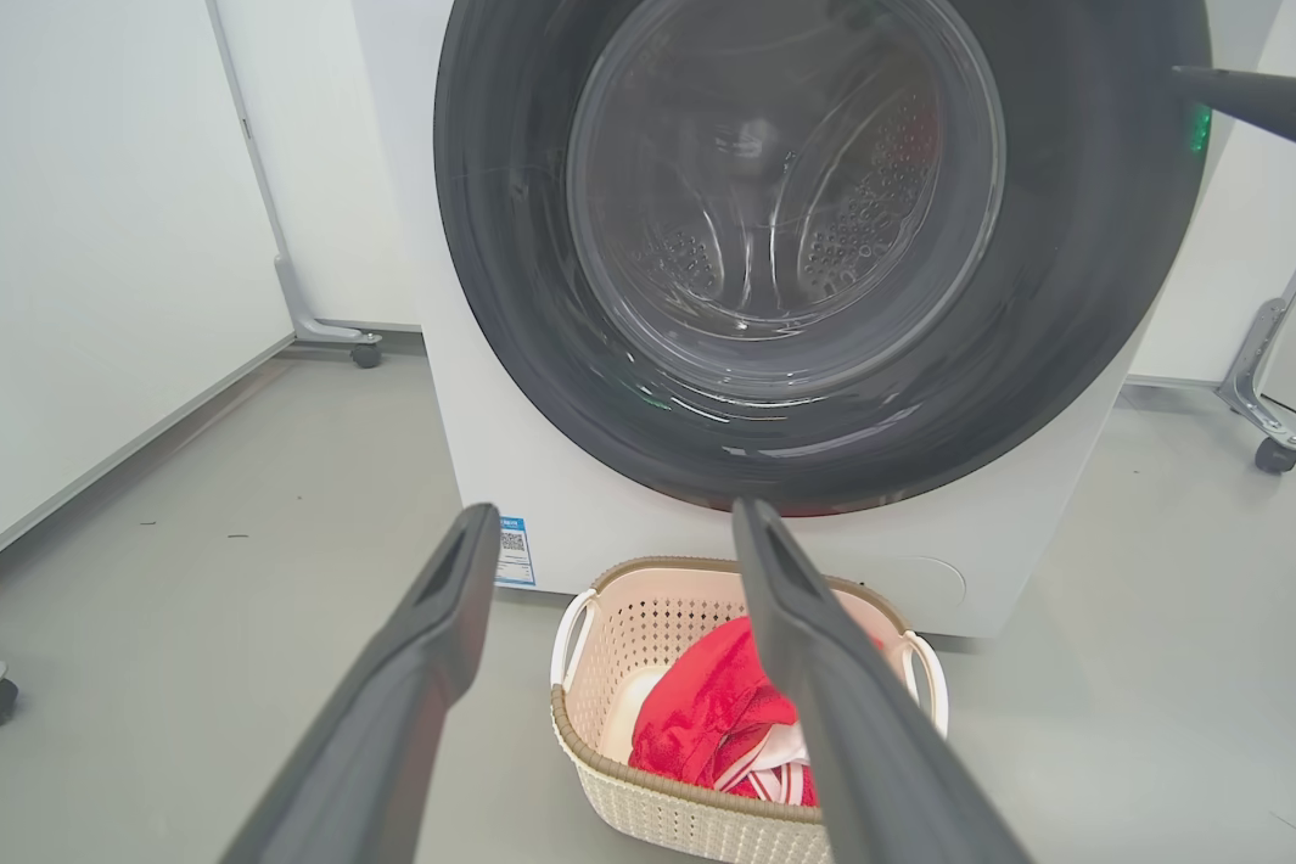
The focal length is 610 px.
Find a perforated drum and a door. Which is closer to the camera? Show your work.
Perforated drum: pixel (850, 233), depth ≈ 45.6 cm
Door: pixel (1080, 291), depth ≈ 36.1 cm
Compare the depths: 36.1 < 45.6
Closer: door
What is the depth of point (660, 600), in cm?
57.8
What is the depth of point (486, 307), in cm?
48.3
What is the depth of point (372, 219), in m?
1.07
